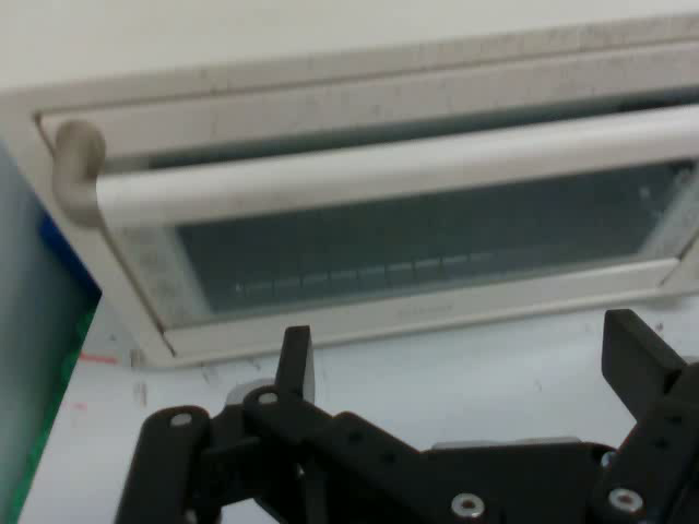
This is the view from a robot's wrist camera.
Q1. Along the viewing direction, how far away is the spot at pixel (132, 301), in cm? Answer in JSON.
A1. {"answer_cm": 44.5}

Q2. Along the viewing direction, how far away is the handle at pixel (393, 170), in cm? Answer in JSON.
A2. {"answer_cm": 29.9}

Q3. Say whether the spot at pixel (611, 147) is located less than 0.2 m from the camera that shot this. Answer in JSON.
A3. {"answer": false}

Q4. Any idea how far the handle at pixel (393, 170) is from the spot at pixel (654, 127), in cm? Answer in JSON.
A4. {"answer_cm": 12.4}

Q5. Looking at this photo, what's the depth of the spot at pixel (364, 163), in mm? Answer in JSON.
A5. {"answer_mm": 298}

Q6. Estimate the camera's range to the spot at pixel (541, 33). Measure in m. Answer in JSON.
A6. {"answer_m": 0.292}

